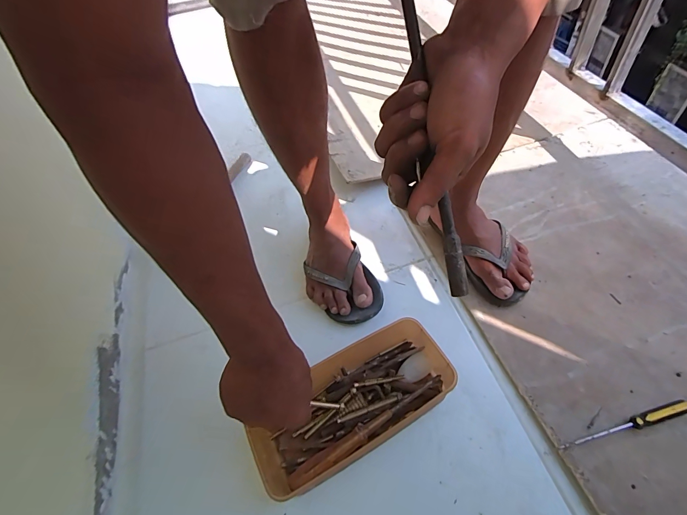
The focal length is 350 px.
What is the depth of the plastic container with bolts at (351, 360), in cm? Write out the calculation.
Opposite edges: (256, 467), (438, 345)
True size ≈ 29.3 cm
Size in the image = √((438 − 256)² + (467 − 345)²) = 219 px
Distance from the camera = focal length × true size ÷ size in the image = 350 × 29.3 ÷ 219 = 46.8 cm
